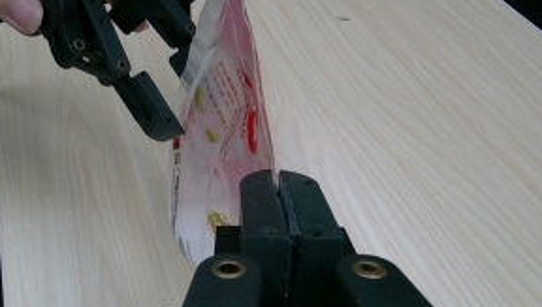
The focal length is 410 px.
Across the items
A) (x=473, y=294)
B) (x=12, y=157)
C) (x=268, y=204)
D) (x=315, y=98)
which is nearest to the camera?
(x=268, y=204)

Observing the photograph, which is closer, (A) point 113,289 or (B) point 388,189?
(A) point 113,289

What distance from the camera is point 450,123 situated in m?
0.40

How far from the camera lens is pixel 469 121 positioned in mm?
404

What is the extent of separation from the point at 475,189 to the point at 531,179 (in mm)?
55

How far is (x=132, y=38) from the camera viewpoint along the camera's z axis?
1.413 feet

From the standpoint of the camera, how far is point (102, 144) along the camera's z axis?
0.34 m

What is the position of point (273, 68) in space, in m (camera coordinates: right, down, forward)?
(0.002, -0.085, 0.422)

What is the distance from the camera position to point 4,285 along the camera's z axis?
260 millimetres

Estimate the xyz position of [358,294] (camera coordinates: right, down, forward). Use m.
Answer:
(0.014, 0.023, 0.067)

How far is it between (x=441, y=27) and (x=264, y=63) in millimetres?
220

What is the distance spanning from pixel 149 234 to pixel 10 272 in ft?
0.32

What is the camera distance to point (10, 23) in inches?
7.50

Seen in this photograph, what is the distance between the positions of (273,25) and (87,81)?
21.1cm

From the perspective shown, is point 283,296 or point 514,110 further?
point 514,110

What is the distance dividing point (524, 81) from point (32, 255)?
1.598 feet

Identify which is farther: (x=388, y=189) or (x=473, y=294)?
(x=388, y=189)

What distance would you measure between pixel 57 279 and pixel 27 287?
0.02m

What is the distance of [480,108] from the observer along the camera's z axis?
0.42 m

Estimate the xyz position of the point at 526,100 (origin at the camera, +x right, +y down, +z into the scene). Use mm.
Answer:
(253, -52, 429)

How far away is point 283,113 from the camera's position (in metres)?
0.39

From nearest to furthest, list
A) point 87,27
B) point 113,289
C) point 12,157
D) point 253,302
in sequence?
1. point 253,302
2. point 87,27
3. point 113,289
4. point 12,157

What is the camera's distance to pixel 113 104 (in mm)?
371
